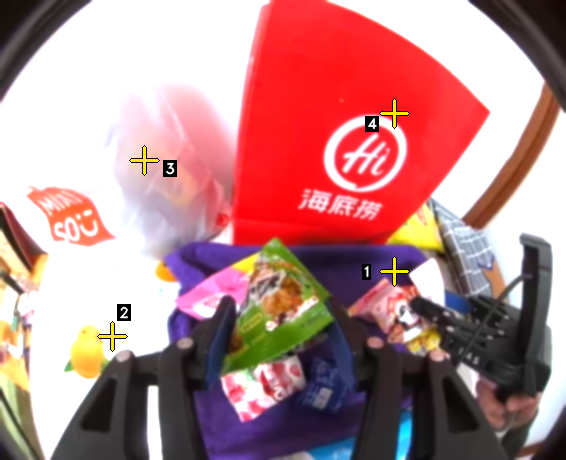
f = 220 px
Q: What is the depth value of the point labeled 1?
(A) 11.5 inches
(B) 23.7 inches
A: (A) 11.5 inches
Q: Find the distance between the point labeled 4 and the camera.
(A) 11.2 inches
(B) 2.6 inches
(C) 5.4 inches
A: (C) 5.4 inches
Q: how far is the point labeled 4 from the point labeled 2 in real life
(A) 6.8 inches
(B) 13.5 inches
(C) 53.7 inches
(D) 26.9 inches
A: (B) 13.5 inches
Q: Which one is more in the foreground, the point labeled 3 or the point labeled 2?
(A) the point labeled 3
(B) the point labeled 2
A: (A) the point labeled 3
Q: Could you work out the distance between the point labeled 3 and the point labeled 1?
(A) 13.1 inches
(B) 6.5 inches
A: (A) 13.1 inches
